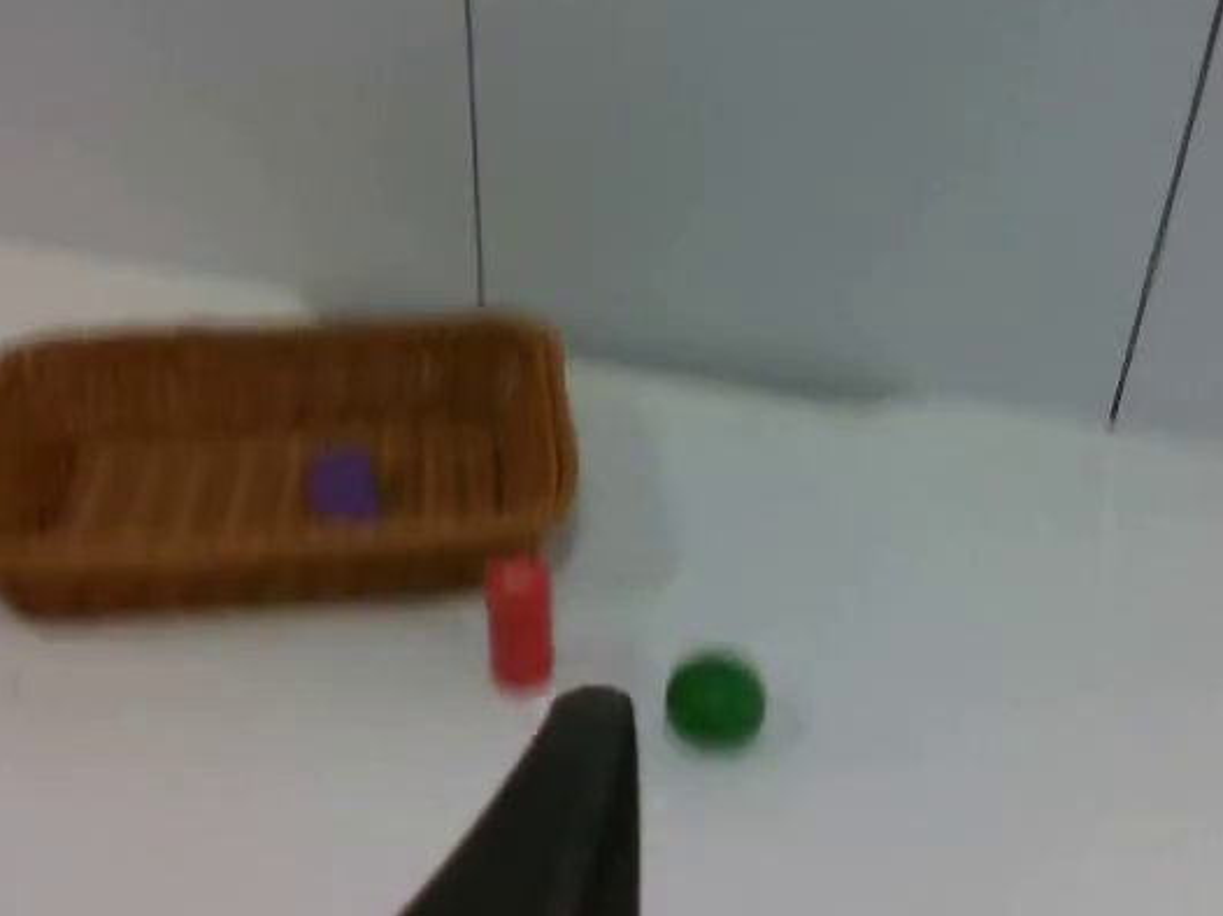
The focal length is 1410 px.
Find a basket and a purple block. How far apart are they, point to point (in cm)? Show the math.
Basket: at (138, 466), depth ~ 76.8 cm
Purple block: at (340, 477), depth ~ 72.3 cm
Offset across the image ~ 11.9 cm
Depth offset = 76.8 - 72.3 = 4.5 cm
Straight-line distance = sqrt(offset across the image**2 + depth offset**2) = sqrt(11.9**2 + 4.5**2) = 12.7 cm
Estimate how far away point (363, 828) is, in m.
0.577
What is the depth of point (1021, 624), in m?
0.704
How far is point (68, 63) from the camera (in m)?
0.898
